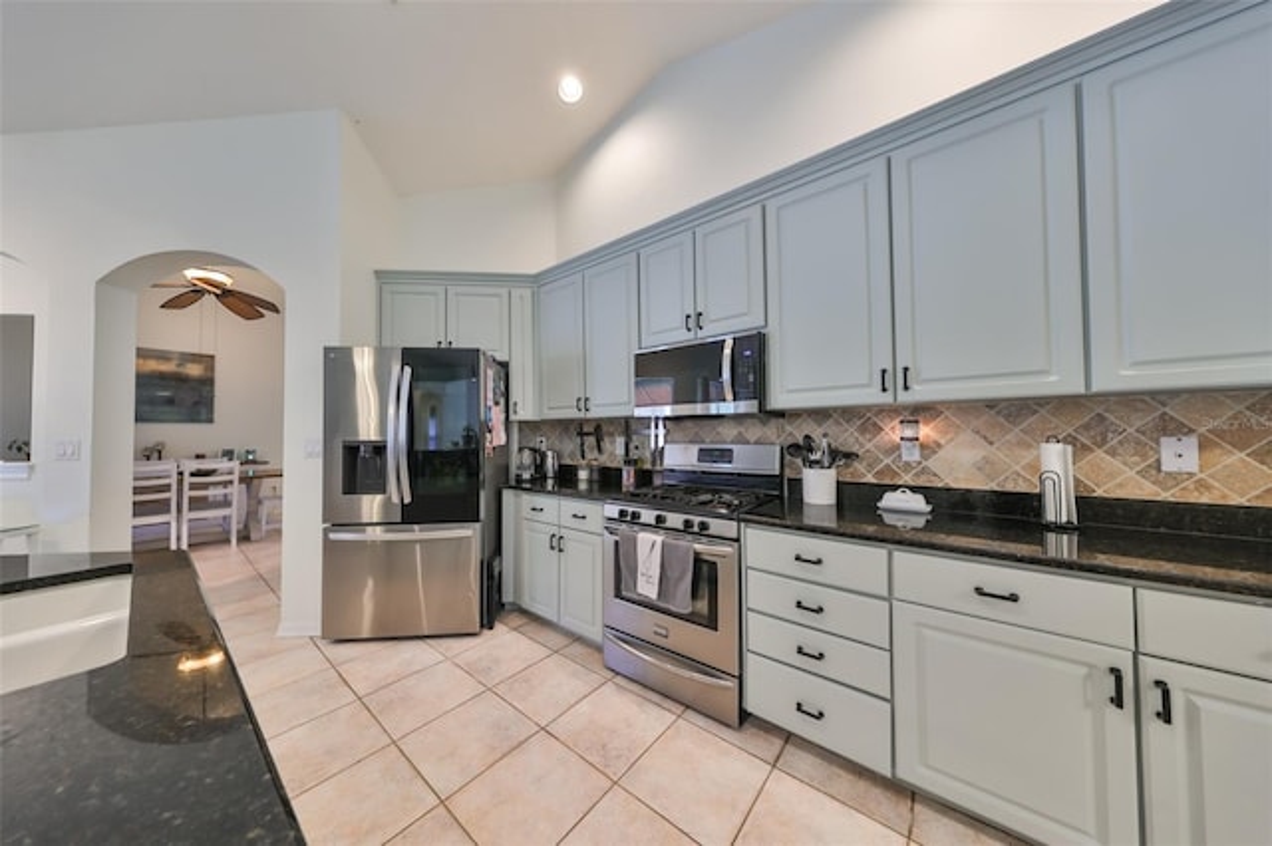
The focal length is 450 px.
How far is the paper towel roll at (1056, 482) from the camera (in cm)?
157.0
